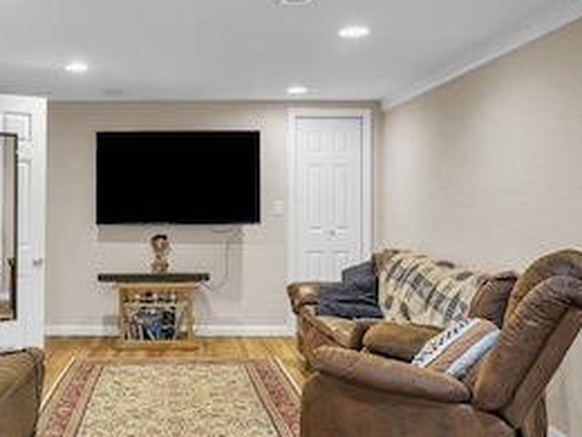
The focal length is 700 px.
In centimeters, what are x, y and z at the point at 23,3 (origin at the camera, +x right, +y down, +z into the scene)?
(-138, -110, 344)

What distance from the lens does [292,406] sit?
14.7 ft

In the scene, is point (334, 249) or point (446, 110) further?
point (334, 249)

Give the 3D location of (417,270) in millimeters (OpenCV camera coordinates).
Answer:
(845, 354, 4925)

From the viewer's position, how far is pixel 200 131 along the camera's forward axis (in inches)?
265

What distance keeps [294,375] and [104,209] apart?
256cm

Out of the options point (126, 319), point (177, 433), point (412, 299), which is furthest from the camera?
point (126, 319)

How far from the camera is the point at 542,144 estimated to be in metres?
4.03

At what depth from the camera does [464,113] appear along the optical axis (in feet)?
16.7

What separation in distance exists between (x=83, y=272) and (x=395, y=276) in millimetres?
3114

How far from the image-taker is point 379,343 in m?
3.63

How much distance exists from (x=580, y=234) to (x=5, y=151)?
12.4 ft

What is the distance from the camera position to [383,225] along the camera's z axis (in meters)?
6.91

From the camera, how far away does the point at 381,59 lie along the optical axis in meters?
5.04

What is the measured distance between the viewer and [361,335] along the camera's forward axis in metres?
4.22

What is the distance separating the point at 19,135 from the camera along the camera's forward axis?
495 cm

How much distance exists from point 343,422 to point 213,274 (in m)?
4.04

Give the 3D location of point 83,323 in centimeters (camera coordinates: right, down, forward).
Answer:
(-203, 103, 661)

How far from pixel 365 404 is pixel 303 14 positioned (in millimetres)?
2095

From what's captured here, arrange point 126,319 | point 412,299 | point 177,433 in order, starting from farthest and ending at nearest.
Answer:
point 126,319, point 412,299, point 177,433

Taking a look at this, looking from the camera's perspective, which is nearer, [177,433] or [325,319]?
[177,433]

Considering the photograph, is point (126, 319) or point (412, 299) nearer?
point (412, 299)

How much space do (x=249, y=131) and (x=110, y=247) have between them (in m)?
1.77
